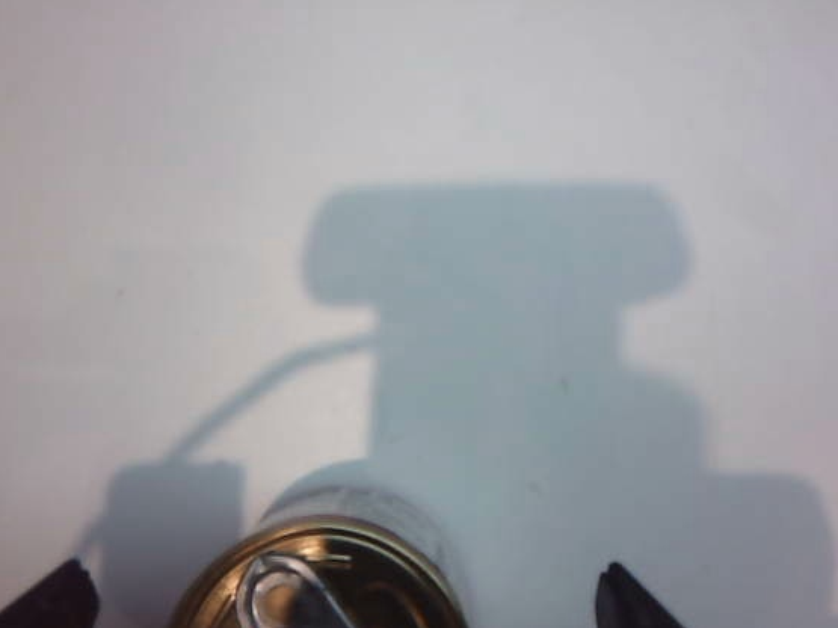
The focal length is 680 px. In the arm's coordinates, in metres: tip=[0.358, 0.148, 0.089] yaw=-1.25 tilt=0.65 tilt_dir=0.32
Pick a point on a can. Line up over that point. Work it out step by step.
Can: pixel (338, 594)
Spot straight below the gripper: (361, 554)
Offset right in the picture ~ -0.003 m
Offset up in the picture ~ -0.007 m
Picture right, in the arm's axes = (cos(yaw), sin(yaw)) = (cos(-1.25), sin(-1.25)) = (0.315, -0.949)
Picture up, in the arm's axes = (-sin(yaw), cos(yaw)) = (0.949, 0.315)
Move = offset right * picture right + offset up * picture up = -0.003 * (0.315, -0.949) + (-0.007) * (0.949, 0.315) = (-0.008, 0.001) m
Goal = tip + move = (0.358, 0.148) + (-0.008, 0.001) = (0.350, 0.149) m
Distance to move = sqrt((-0.008)**2 + 0.001**2) = 0.008 m
Already lined up (within 0.02 m)? 0.008 < 0.02, so yes
